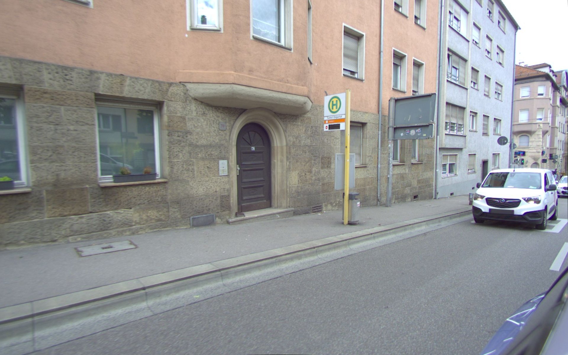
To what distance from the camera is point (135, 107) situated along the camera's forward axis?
19.1 ft

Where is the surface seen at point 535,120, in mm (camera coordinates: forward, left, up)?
(39536, -34310, 6902)

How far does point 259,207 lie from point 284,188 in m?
0.86

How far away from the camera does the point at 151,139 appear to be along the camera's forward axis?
20.0 ft

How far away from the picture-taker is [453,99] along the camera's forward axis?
16.0 metres

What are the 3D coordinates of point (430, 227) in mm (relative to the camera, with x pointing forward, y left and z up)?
(8398, -4288, -1468)

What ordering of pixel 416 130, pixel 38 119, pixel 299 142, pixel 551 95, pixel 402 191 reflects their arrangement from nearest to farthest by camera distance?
pixel 38 119 → pixel 299 142 → pixel 416 130 → pixel 402 191 → pixel 551 95

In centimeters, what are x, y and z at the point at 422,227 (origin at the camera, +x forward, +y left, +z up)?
(831, -403, -145)

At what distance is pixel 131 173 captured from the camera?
219 inches

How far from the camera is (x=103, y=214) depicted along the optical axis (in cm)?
522

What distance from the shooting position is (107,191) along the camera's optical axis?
5231 mm

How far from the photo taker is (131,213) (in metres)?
5.51

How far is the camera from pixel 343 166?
741 centimetres

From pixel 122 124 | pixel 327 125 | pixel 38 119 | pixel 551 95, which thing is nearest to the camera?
pixel 38 119

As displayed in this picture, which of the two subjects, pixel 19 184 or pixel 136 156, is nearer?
pixel 19 184

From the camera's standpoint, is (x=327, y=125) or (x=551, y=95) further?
(x=551, y=95)

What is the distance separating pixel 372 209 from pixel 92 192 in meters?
8.33

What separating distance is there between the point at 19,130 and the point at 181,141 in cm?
254

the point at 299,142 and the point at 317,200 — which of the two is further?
the point at 317,200

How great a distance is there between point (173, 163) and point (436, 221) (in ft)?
25.7

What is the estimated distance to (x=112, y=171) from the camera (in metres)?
5.63

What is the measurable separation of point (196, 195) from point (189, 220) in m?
0.54

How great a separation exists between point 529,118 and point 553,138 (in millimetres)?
9821
